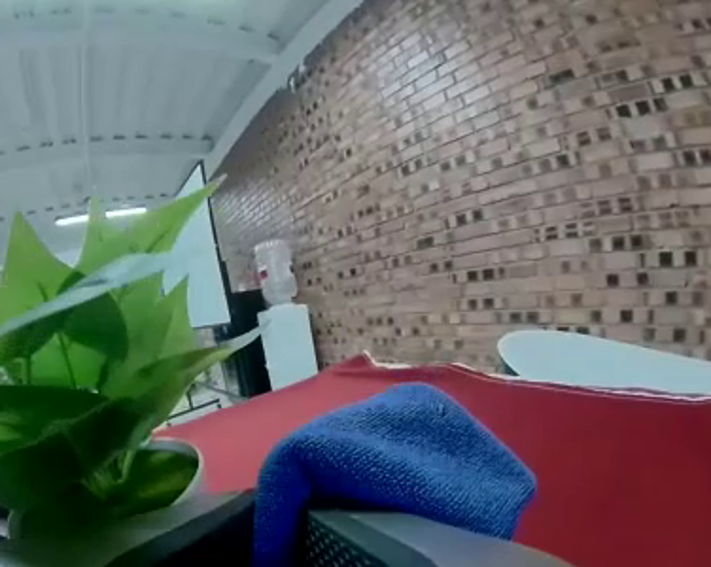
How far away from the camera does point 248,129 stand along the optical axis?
2.619 metres

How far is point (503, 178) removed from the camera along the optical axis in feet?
4.164

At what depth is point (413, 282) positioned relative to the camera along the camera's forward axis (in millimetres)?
1638

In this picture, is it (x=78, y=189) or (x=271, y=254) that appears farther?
(x=78, y=189)

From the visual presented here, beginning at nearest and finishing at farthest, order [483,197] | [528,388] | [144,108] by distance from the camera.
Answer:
[528,388] → [483,197] → [144,108]

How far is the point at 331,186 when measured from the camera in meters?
1.985

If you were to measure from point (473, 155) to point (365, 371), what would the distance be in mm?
1249

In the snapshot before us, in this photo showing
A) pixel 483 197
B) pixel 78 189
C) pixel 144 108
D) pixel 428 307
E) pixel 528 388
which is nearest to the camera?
pixel 528 388

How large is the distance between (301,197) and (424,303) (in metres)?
1.244

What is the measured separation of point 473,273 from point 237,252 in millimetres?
2543

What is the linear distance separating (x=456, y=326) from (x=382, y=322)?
47.5cm

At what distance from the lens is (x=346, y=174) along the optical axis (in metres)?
1.880

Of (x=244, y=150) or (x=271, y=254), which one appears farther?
(x=244, y=150)

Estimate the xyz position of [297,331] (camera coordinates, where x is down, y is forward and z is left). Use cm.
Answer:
(35.1, 207.4, 41.8)

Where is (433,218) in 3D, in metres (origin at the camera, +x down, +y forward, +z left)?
(-0.331, 1.519, -0.398)

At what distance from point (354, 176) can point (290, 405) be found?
1.686 metres

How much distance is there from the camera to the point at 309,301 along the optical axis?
7.500ft

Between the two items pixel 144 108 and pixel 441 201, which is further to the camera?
pixel 144 108

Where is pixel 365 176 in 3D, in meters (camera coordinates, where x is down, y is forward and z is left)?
(-0.643, 1.780, -0.076)

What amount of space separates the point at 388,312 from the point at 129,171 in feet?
13.385

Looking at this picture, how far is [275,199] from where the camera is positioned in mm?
2463

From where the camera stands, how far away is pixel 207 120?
301.8 cm

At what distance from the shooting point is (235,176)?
2.908 meters
